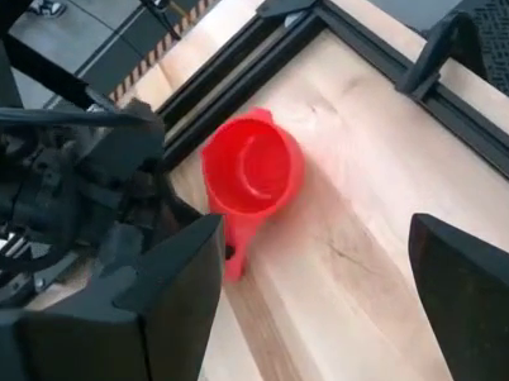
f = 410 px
Prompt: If pixel rows were numbered from the bottom of the photo upward, which of the black frame rail at column 379, row 46 or the red cup at column 248, row 166 would sit on a higher-numbered row?
Response: the black frame rail

Prompt: Reading the image from right to left, which do you come to first, the black frame rail at column 379, row 46 or the red cup at column 248, row 166?
Response: the black frame rail

Prompt: If you push the black frame rail at column 379, row 46 sideways from its right side, as seen from the camera, does it move toward the gripper or away from the gripper?
Response: toward the gripper

